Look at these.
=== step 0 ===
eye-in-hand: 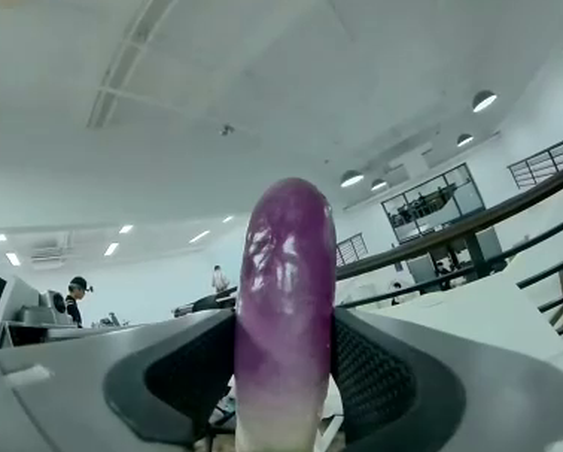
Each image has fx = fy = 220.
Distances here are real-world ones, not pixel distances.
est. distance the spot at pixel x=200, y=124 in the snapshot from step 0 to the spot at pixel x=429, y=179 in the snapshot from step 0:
7.40 metres
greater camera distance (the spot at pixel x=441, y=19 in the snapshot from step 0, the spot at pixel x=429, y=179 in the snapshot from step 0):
The spot at pixel x=429, y=179 in the snapshot from step 0
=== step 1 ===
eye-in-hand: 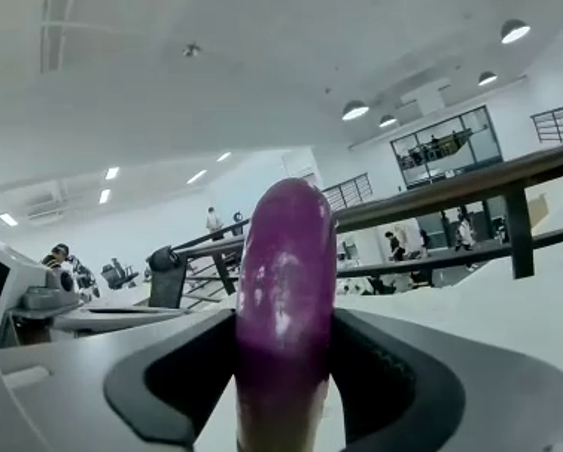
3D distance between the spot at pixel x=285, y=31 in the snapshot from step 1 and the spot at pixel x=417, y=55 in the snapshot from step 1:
3.45 metres
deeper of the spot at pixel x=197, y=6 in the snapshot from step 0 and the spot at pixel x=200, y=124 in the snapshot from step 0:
The spot at pixel x=200, y=124 in the snapshot from step 0
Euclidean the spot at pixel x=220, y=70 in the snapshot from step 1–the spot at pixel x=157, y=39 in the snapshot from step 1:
1.17 metres
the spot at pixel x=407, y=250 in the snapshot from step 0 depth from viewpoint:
1.07 metres
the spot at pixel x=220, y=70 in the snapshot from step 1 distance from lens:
3.06 metres
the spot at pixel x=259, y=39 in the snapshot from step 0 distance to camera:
2.21 metres
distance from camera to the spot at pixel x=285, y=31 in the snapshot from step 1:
2.68 metres
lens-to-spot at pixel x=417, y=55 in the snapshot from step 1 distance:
3.84 metres
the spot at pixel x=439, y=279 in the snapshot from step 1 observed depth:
5.07 metres
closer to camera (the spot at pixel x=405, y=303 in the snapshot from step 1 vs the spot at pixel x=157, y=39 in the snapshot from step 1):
The spot at pixel x=405, y=303 in the snapshot from step 1
